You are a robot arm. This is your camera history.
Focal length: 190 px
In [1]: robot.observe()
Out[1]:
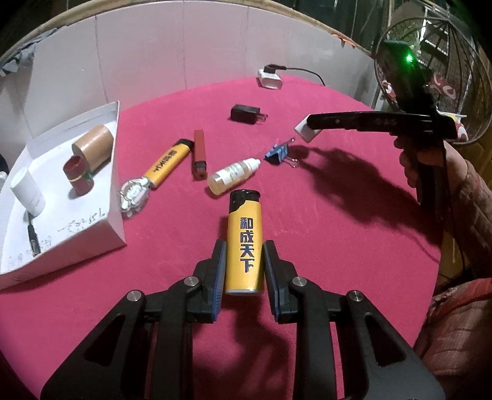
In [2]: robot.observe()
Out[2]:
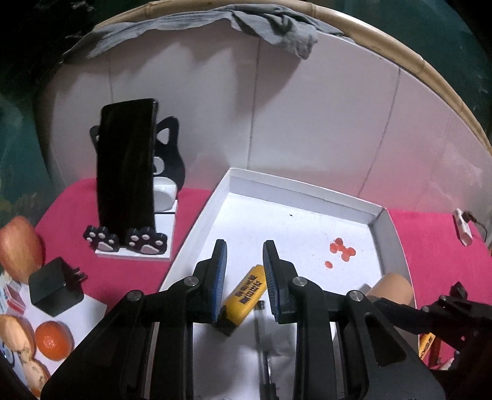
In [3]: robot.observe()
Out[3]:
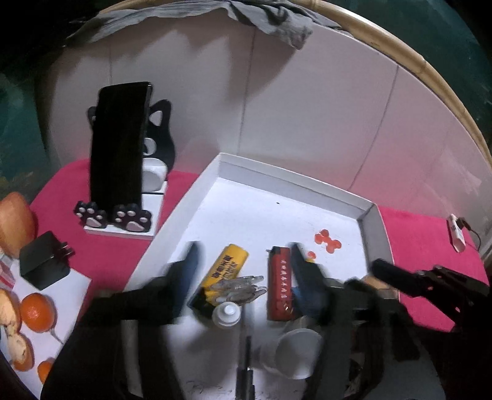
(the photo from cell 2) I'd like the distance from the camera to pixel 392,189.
27.0 cm
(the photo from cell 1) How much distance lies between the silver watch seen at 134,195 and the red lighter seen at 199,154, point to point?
8.2 cm
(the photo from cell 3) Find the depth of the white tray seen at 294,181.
25.9 cm
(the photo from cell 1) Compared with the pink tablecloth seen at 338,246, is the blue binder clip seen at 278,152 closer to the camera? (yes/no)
no
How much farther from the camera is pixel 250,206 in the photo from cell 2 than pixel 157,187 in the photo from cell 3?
4.1 cm
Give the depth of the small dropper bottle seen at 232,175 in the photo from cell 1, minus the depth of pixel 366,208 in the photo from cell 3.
-6.7 cm
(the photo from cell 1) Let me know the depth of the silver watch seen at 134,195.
16.0 cm
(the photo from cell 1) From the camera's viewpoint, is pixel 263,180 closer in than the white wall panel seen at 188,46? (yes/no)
yes
